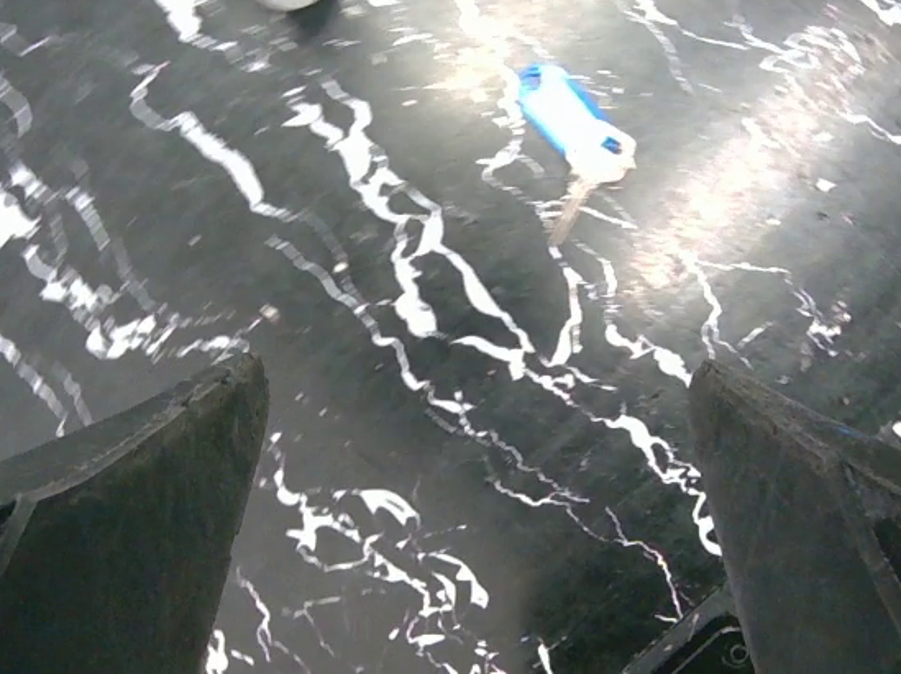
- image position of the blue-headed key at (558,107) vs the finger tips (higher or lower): higher
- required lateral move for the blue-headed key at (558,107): right
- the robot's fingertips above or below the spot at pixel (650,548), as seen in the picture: above
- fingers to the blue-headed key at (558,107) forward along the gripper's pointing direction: 6 inches
